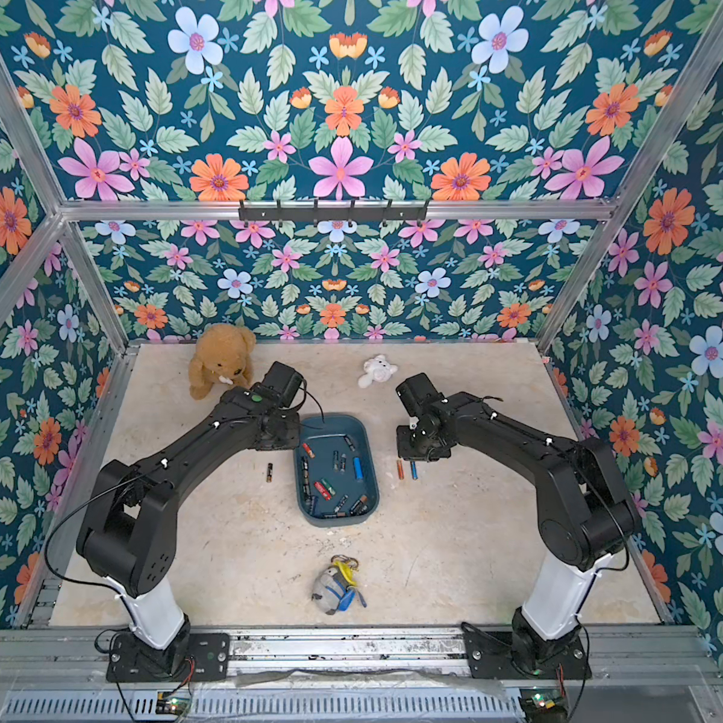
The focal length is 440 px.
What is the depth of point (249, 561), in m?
0.869
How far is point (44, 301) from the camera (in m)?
0.944
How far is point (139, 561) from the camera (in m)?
0.464
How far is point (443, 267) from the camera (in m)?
1.093
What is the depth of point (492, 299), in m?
1.160
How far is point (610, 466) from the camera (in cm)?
51.3
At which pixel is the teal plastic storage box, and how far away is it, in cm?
(336, 462), 98.2 cm
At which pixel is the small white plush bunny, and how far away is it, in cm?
(376, 369), 112.0 cm
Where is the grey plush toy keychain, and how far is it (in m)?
(334, 590), 0.778 m
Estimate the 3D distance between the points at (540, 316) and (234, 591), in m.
1.037
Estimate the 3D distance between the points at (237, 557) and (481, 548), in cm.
48.4
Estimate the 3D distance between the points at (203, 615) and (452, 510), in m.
0.532
